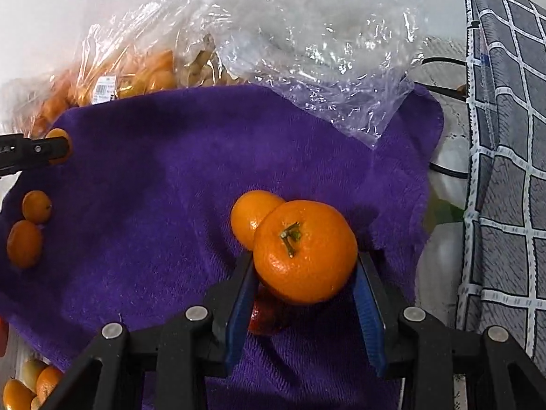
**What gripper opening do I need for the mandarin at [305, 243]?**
3.9 centimeters wide.

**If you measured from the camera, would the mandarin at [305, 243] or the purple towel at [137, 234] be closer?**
Closer: the mandarin

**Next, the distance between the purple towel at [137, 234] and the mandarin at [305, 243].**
13.0 centimeters

